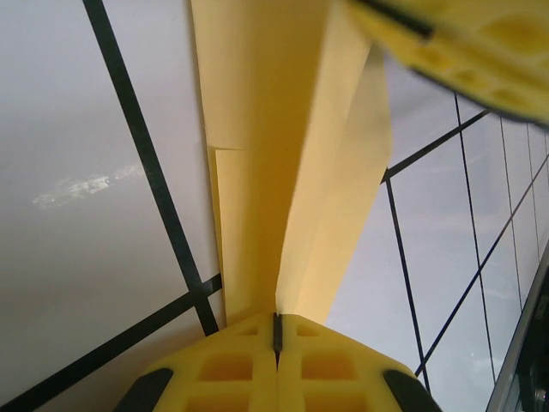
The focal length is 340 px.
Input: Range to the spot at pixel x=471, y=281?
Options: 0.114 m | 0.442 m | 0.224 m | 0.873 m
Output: 0.224 m
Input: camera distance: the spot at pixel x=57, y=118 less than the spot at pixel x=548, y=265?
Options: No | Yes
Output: Yes
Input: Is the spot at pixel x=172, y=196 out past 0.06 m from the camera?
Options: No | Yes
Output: Yes
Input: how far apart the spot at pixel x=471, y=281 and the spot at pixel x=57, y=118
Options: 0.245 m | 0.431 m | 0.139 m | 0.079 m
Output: 0.245 m
